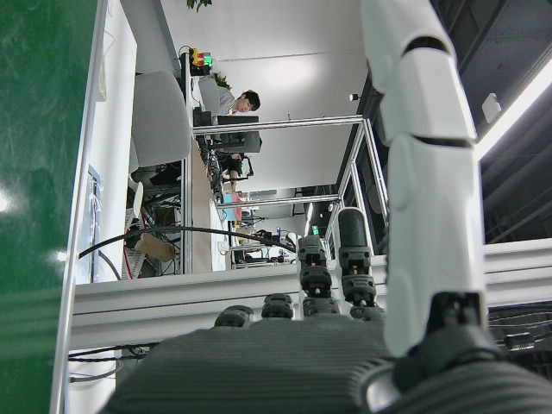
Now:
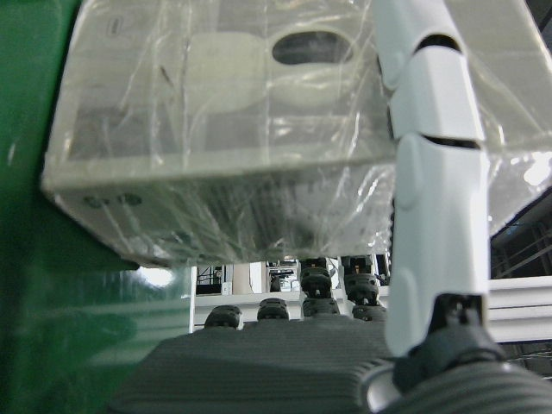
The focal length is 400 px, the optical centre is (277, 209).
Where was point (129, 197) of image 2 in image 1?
out of view
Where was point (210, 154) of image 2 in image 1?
out of view
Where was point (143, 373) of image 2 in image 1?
on the gripper
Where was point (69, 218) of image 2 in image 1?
out of view
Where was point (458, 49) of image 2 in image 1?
moved
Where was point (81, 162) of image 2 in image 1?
out of view
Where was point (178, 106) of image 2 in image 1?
out of view
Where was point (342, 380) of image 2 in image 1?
on the gripper
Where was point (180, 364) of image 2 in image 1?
on the gripper
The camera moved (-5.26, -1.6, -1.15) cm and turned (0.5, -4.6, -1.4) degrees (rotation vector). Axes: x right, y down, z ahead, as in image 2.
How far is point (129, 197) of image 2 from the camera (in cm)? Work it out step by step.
In image 1: out of view, so can't triangulate
Depth by eye ≈ 13.7 cm
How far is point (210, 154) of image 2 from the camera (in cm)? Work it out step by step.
In image 1: out of view, so can't triangulate
Depth by eye ≈ 13.0 cm
